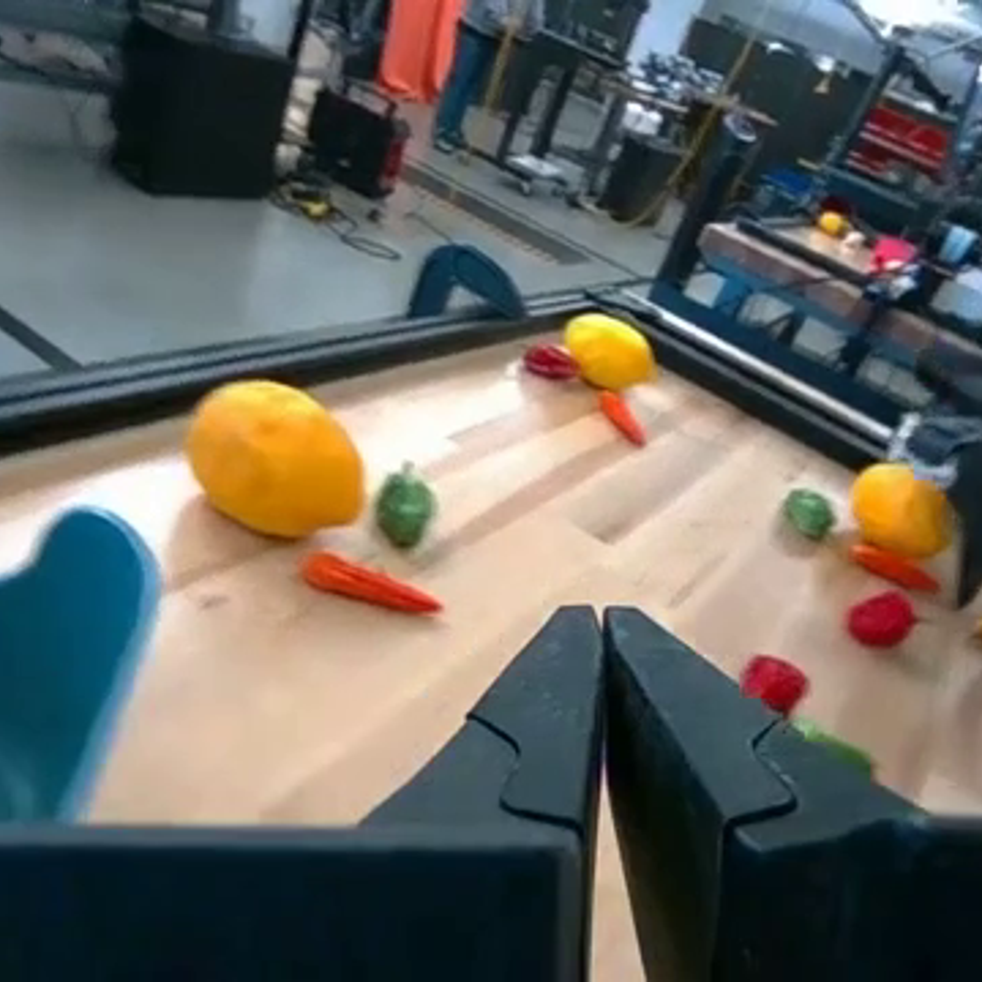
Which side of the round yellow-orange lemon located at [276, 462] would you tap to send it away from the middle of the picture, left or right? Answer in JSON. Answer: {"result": "right"}
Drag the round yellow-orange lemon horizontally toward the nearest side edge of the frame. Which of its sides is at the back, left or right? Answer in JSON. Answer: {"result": "right"}
